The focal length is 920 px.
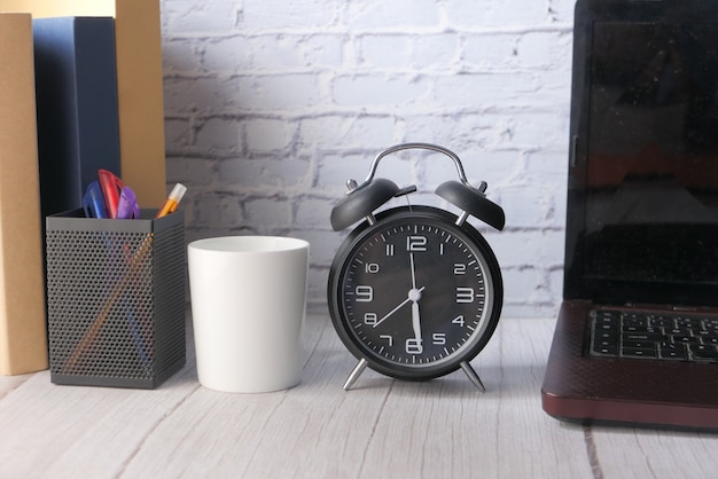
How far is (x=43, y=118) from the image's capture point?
92 centimetres

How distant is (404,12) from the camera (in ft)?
3.67

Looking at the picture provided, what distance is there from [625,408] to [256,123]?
2.07 ft

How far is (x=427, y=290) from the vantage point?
0.85m

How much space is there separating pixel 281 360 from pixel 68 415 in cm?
19

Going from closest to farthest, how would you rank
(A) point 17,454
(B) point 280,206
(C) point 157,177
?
(A) point 17,454 < (C) point 157,177 < (B) point 280,206

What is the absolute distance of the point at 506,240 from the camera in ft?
3.79

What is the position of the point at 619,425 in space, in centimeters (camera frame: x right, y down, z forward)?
(21, 15, 74)

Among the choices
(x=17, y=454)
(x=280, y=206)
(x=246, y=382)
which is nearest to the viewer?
(x=17, y=454)

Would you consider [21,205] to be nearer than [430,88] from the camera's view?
Yes

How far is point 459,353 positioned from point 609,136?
292 millimetres

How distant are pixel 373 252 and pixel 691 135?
1.18 ft

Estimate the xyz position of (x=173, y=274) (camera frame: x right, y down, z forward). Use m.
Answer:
(-0.18, 0.03, 0.89)

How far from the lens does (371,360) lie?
852mm

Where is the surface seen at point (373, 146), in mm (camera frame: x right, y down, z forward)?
(18, -118, 1151)

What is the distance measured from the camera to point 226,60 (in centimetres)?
116

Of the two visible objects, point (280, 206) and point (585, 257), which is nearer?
point (585, 257)

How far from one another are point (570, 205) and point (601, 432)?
11.9 inches

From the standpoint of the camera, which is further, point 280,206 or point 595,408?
point 280,206

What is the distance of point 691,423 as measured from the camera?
0.71m

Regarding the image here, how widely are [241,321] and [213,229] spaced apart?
0.38 m

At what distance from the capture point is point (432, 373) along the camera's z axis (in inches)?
33.3

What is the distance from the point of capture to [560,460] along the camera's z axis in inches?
27.0
